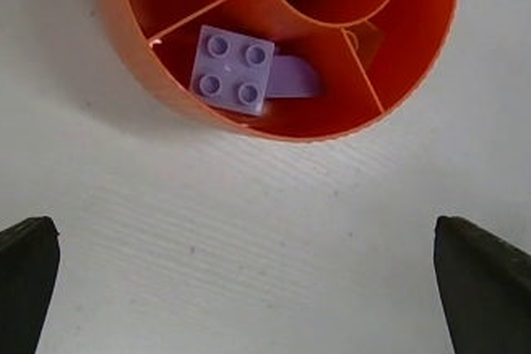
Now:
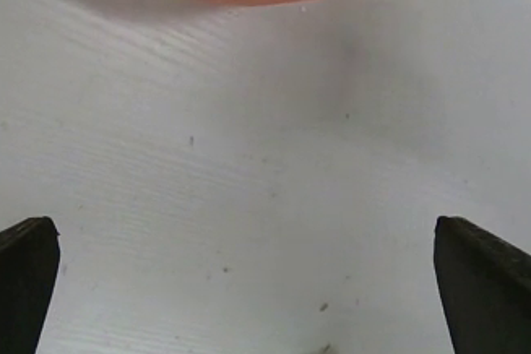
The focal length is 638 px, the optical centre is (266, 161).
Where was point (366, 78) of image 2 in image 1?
[370, 198]
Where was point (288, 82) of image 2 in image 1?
[291, 198]
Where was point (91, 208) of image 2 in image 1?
[89, 309]
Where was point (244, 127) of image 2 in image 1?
[244, 240]
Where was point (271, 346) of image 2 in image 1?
out of view
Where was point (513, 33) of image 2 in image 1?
[525, 159]
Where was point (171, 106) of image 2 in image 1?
[174, 217]
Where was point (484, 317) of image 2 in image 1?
on the gripper
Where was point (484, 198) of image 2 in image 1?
hidden
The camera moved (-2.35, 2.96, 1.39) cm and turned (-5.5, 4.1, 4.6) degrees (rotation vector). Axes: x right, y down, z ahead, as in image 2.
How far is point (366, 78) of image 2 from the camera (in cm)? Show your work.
Match in image 1: (370, 198)
Lens distortion: small
Without the rotation = (370, 198) rotated by (5.5, -4.1, -4.6) degrees = (324, 130)
Parallax in y = 130 - 78 = 52 px
Pixels from centre = 130 - 161 = -31 px
Depth = (focal length * move down - pixels from centre * move ahead) / parallax = (638 * 2.96 - (-31) * 1.39) / 52 = (1888.48 - (-43.09)) / 52 = 1931.57 / 52 = 37.1 cm
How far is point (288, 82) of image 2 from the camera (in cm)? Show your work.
Match in image 1: (291, 198)
Lens distortion: small
Without the rotation = (291, 198) rotated by (5.5, -4.1, -4.6) degrees = (246, 136)
Parallax in y = 136 - 82 = 54 px
Pixels from centre = 136 - 161 = -25 px
Depth = (focal length * move down - pixels from centre * move ahead) / parallax = (638 * 2.96 - (-25) * 1.39) / 54 = (1888.48 - (-34.75)) / 54 = 1923.23 / 54 = 35.6 cm
